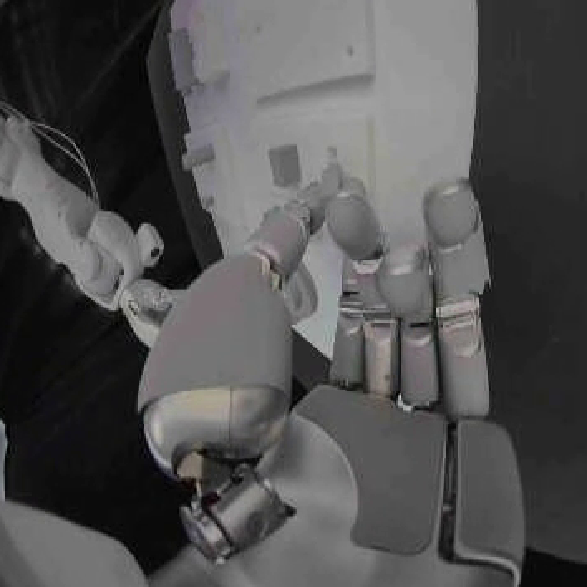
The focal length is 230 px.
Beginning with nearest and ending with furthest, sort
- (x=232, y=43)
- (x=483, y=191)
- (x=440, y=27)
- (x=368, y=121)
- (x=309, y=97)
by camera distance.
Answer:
1. (x=440, y=27)
2. (x=483, y=191)
3. (x=368, y=121)
4. (x=309, y=97)
5. (x=232, y=43)

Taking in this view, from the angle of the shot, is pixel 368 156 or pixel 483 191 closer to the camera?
pixel 483 191

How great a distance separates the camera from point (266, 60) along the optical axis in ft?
0.41

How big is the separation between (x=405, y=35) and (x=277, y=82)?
0.09 m

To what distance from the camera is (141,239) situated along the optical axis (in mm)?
317

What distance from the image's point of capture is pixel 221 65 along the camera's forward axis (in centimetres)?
16.5

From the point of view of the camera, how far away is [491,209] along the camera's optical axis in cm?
7.6

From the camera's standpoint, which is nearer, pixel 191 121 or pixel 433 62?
pixel 433 62

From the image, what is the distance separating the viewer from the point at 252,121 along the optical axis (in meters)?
0.18

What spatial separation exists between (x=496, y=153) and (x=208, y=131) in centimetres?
27.5

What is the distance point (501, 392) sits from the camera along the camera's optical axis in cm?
10.9

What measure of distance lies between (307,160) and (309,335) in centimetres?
18.2

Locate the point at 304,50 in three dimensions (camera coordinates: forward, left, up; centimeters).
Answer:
(10.1, -0.2, 11.4)

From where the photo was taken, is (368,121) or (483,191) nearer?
(483,191)

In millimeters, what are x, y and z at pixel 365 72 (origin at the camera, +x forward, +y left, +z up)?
(83, -32, 85)

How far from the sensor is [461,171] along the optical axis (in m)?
0.08

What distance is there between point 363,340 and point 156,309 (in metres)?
0.32

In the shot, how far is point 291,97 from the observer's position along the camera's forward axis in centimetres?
13.4

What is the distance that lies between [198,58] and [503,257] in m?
0.31

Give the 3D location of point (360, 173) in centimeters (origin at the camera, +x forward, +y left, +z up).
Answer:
(11.4, -3.7, 5.4)

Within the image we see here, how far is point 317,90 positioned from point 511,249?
134 mm

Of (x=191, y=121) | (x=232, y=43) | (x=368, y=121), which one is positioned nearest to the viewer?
(x=368, y=121)

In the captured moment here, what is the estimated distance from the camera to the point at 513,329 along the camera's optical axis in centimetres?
8.8
